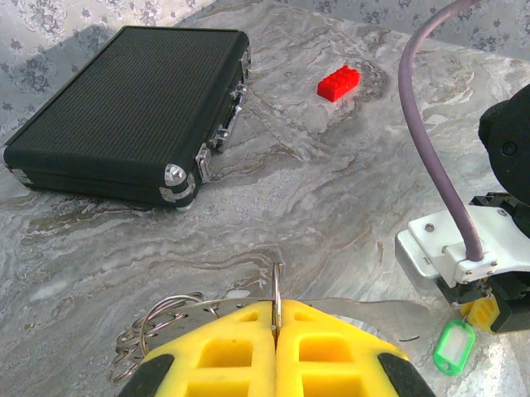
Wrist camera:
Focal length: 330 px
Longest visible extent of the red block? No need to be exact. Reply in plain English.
Maybe 7 cm.
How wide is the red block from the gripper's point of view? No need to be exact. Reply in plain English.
Close to 4 cm.
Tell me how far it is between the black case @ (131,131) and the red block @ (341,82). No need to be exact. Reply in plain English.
30 cm
